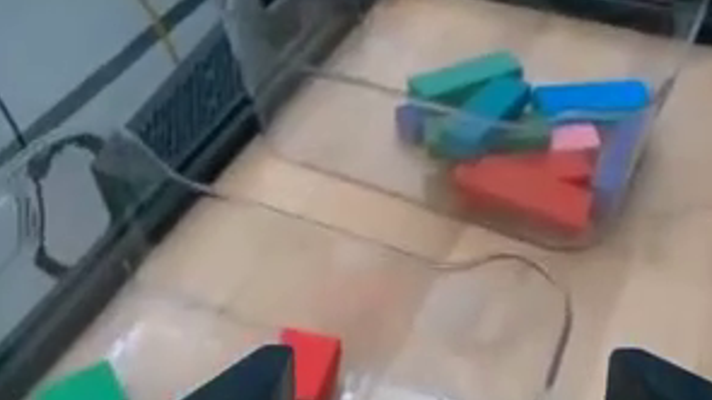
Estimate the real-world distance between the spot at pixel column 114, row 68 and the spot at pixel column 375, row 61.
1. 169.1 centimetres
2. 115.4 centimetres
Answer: 1. 169.1 centimetres
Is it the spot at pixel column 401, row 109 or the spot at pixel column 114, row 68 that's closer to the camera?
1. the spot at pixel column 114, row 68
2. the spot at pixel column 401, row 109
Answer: 2. the spot at pixel column 401, row 109
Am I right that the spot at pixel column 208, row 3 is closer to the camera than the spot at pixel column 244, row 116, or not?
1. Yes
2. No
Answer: 2. No
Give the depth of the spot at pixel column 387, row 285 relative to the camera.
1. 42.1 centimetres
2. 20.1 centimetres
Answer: 1. 42.1 centimetres
